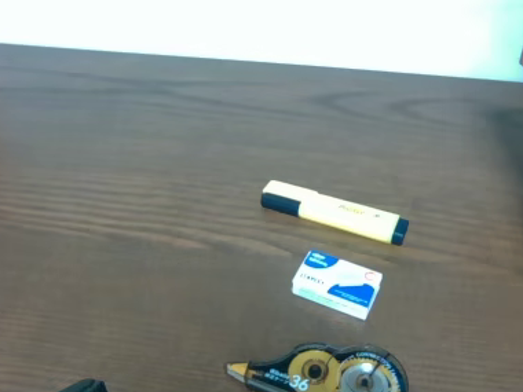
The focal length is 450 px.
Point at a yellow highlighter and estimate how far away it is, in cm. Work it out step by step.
Position in the image: (286, 198)
Edges: (263, 192), (405, 232)
Size in pixels = sqrt((405 - 263)**2 + (232 - 192)**2) = 148 px
Physical size ~ 11.4 cm
Distance = focal length * physical size / size in pixels = 450 * 11.4 / 148 = 34.7 cm
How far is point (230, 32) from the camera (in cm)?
56.5
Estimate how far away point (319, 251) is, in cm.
33.0
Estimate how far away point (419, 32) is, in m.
0.545
